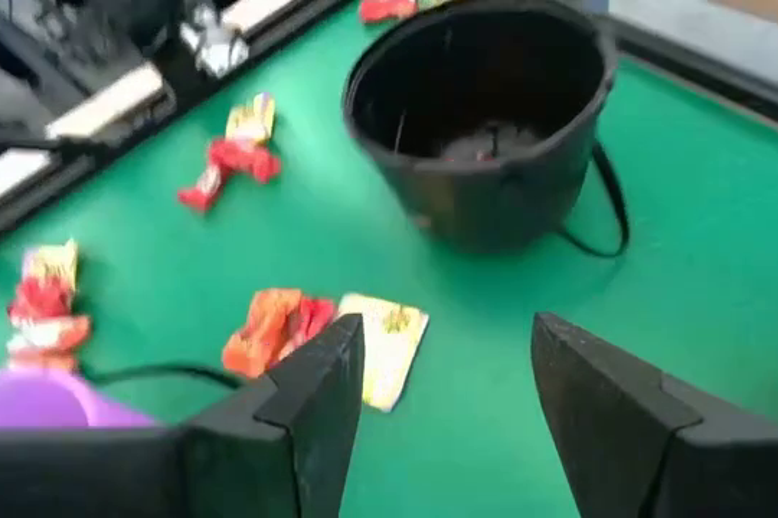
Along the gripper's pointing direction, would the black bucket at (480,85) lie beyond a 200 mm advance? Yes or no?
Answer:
Yes
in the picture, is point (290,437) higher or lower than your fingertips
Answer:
Lower
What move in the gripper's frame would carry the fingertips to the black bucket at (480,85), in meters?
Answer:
Right 0.05 m / up 0.05 m / forward 0.33 m
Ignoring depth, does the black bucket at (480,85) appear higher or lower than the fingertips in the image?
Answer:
Higher
